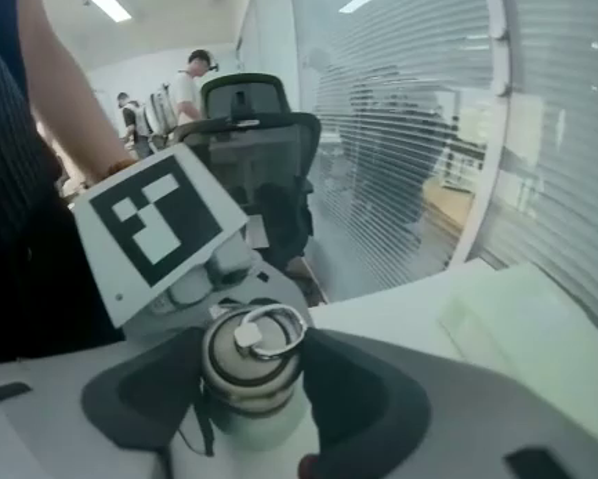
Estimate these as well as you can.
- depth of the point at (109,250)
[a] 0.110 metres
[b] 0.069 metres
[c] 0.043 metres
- b
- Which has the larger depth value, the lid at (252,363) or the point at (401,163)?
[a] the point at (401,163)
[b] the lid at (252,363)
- a
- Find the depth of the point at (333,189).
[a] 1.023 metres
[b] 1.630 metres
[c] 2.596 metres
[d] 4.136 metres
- a
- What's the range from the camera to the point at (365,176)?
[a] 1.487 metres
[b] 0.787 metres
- b
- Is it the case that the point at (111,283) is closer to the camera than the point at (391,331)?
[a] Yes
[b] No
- a
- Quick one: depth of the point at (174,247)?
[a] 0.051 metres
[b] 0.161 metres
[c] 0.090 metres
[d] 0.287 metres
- c
